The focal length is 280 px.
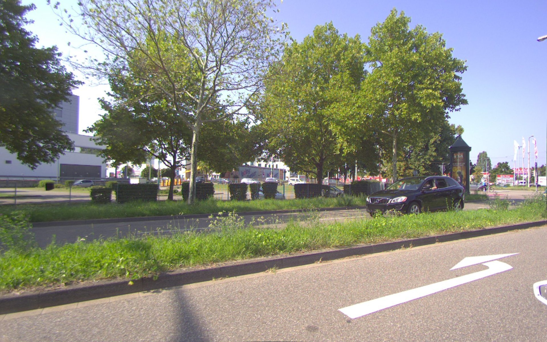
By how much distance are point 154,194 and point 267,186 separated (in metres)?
8.82

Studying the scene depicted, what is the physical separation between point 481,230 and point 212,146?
64.3 feet

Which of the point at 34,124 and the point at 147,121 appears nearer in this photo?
the point at 34,124

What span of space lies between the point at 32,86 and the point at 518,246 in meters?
25.7

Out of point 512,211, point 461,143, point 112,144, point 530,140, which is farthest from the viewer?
point 530,140

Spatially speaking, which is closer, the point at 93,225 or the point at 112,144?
the point at 93,225

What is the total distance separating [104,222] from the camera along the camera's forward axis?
9.79m

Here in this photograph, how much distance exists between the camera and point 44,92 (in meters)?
18.8

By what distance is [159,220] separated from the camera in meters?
10.1

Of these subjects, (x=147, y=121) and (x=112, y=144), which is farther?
(x=147, y=121)

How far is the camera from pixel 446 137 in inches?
2921

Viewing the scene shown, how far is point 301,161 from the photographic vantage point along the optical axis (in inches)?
994

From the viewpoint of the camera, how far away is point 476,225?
7.47m

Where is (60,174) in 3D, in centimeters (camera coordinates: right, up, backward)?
(-4083, -29, -5330)

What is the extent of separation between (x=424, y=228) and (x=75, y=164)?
73.9 metres

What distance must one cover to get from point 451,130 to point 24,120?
85.0 m

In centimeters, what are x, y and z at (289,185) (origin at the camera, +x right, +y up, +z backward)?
(241, -219, -4943)

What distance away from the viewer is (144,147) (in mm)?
22974

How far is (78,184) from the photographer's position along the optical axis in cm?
4468

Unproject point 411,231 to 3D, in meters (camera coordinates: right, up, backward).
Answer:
(3.03, -1.25, -6.26)

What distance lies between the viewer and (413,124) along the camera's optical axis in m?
20.0

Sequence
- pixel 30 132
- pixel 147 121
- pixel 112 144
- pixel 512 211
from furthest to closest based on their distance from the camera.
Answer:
1. pixel 147 121
2. pixel 112 144
3. pixel 30 132
4. pixel 512 211

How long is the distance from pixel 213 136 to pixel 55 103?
1083 cm
